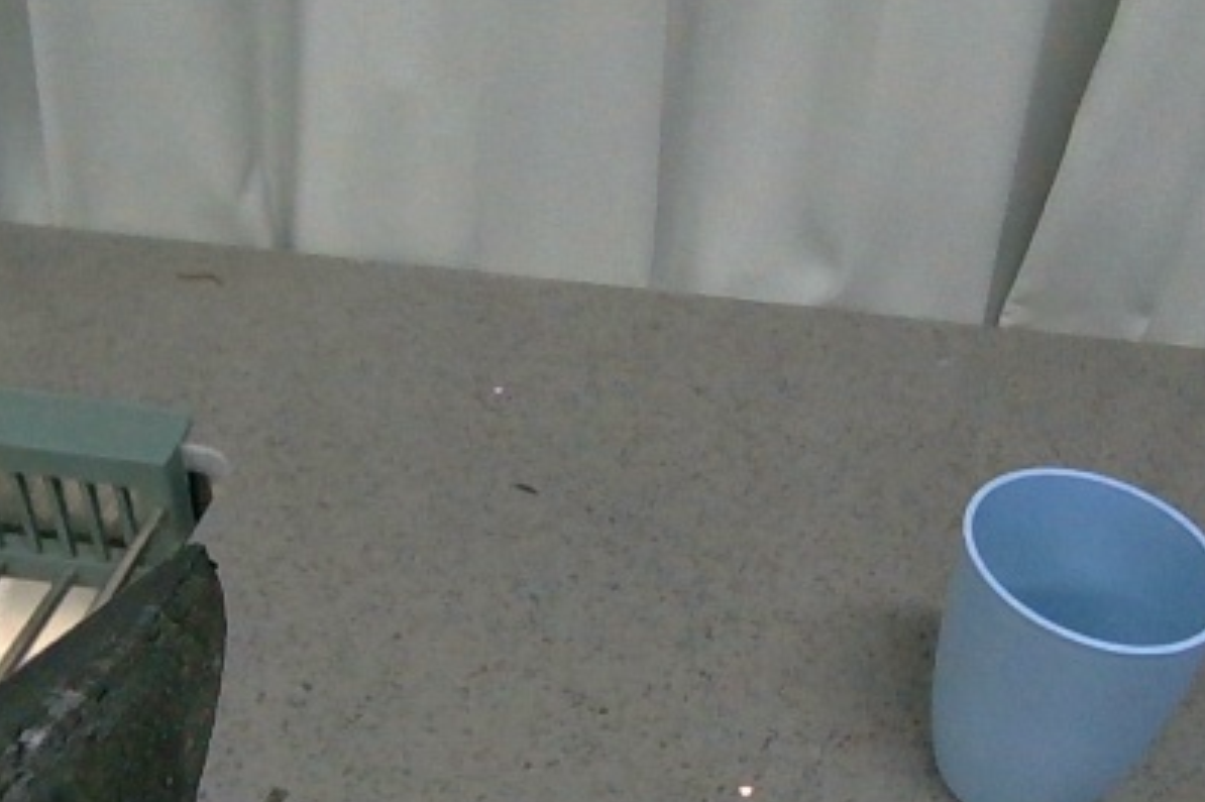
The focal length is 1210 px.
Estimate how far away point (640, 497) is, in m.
0.53
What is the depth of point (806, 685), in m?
0.45
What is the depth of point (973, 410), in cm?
60.1
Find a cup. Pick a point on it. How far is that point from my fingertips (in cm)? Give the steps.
Where the fingertips would meet: pixel (713, 624), depth: about 10.2 cm
Cup: pixel (1088, 606), depth: about 40.5 cm
Forward = object depth - fingertip depth = 40.5 - 10.2 = 30.3 cm
Right of the fingertips: about 15.3 cm
Down from the fingertips: about 5.8 cm
Straight-line distance = sqrt(forward^2 + right^2 + down^2) = sqrt(30.3^2 + 15.3^2 + 5.8^2) = 34.4 cm
